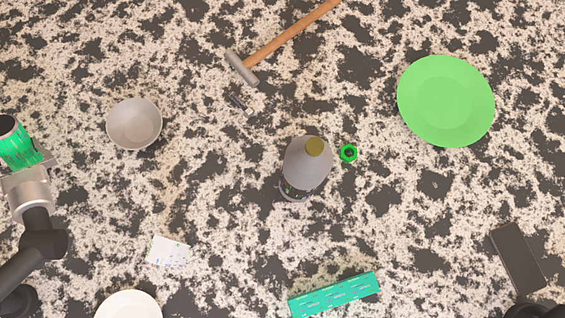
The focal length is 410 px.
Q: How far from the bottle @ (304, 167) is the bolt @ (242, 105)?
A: around 34.4 cm
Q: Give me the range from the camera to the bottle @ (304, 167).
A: around 69.5 cm
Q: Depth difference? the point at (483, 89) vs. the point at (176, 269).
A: around 14.0 cm
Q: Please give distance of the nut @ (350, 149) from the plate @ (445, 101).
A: around 28.2 cm
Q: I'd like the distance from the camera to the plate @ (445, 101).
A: around 102.9 cm
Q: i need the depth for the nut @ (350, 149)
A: around 97.3 cm
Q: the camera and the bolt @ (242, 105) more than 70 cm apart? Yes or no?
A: yes
